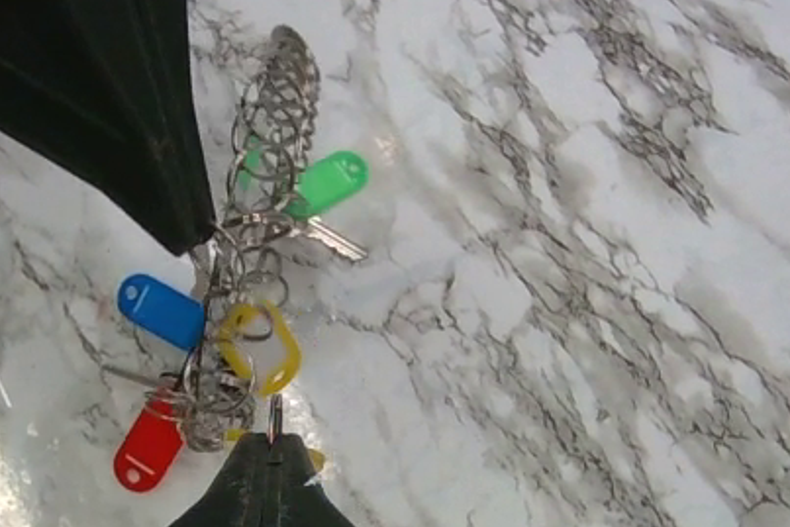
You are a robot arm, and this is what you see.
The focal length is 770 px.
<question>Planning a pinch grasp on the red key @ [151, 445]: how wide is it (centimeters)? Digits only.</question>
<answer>2.1</answer>
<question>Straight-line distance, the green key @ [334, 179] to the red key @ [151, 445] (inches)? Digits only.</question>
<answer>5.9</answer>
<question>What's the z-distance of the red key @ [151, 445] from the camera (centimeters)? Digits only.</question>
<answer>31.7</answer>
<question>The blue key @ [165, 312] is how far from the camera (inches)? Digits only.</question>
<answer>13.0</answer>
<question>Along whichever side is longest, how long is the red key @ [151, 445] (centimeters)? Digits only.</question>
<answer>3.7</answer>
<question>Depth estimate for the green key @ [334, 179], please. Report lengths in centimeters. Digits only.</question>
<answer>36.5</answer>
